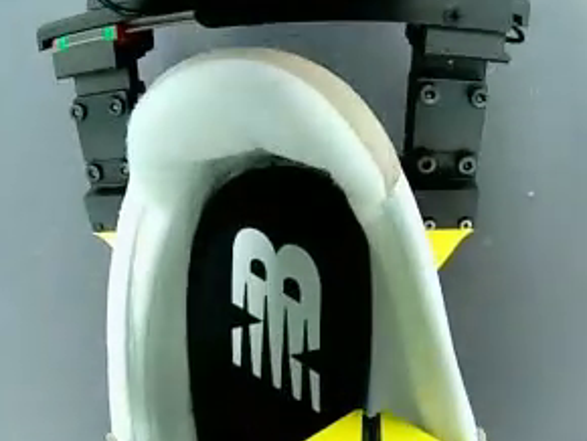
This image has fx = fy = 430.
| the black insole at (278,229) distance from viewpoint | 0.14 metres |
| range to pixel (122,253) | 0.09 metres |
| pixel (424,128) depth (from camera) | 0.11 metres |
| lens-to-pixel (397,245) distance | 0.09 metres |
